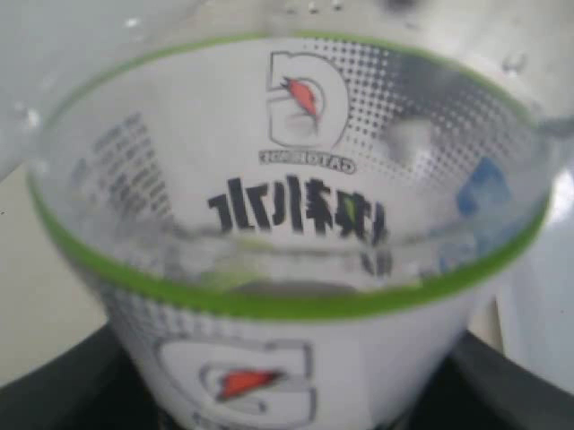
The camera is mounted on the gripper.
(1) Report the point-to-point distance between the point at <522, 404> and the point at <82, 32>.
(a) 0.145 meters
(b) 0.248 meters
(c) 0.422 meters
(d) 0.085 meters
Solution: (c) 0.422 meters
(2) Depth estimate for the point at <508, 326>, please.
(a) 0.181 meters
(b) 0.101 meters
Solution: (a) 0.181 meters
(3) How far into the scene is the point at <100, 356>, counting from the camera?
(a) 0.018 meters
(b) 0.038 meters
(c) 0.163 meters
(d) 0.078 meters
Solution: (d) 0.078 meters
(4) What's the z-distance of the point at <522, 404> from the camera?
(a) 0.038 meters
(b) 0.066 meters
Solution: (b) 0.066 meters
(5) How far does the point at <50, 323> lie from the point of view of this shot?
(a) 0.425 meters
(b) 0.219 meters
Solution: (b) 0.219 meters
